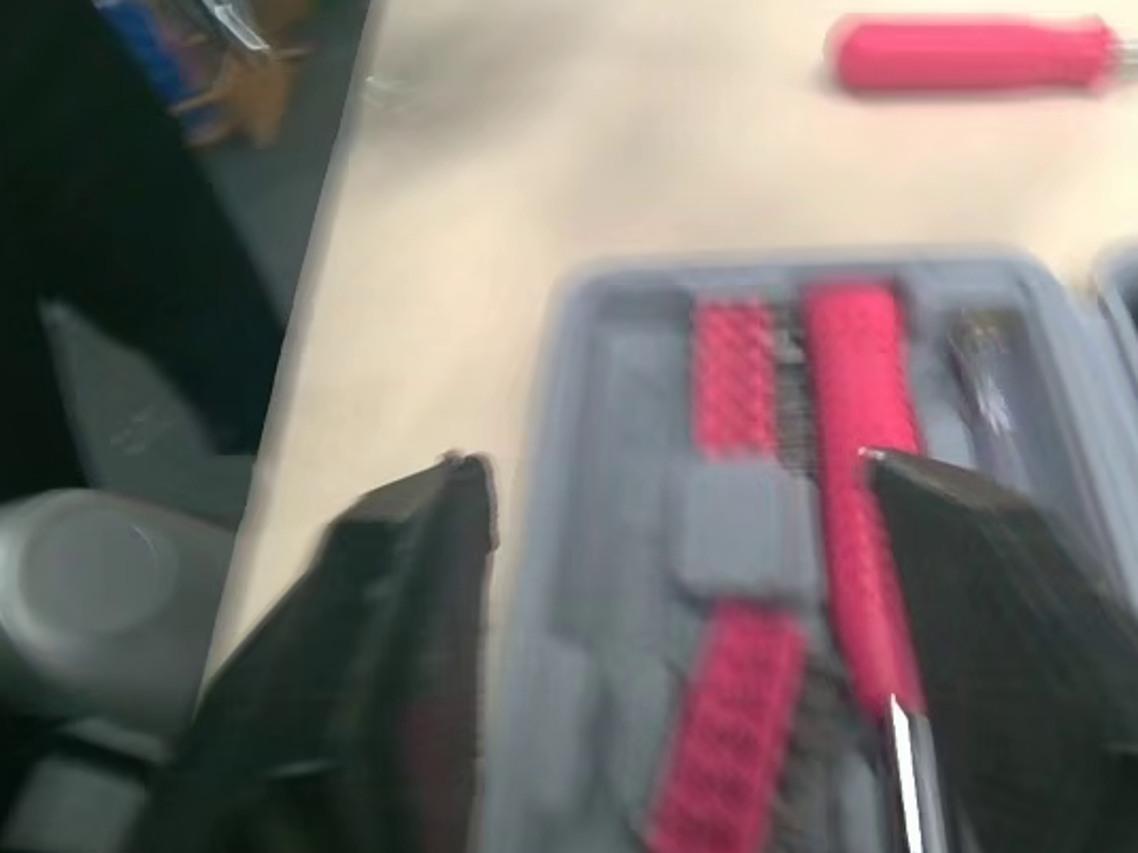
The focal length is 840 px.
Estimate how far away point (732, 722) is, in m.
0.147
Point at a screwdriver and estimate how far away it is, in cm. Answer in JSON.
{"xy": [879, 56], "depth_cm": 27.2}
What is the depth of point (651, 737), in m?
0.153
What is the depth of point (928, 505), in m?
0.085
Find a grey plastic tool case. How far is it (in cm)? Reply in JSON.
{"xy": [605, 622], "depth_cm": 16.7}
